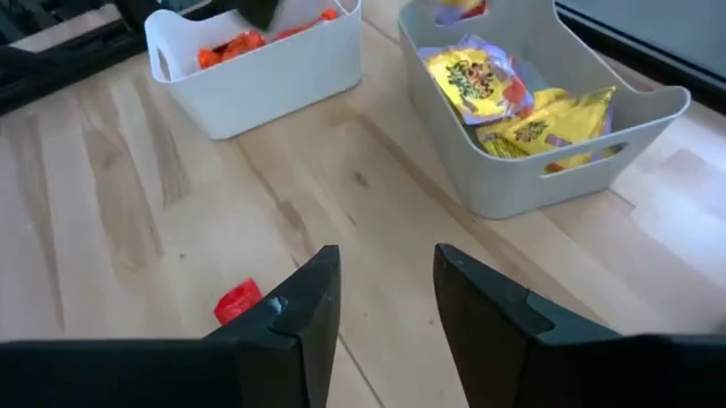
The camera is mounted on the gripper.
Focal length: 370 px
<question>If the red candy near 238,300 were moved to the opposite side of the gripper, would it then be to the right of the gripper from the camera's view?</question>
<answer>yes</answer>
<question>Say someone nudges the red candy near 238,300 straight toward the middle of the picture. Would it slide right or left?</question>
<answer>right</answer>
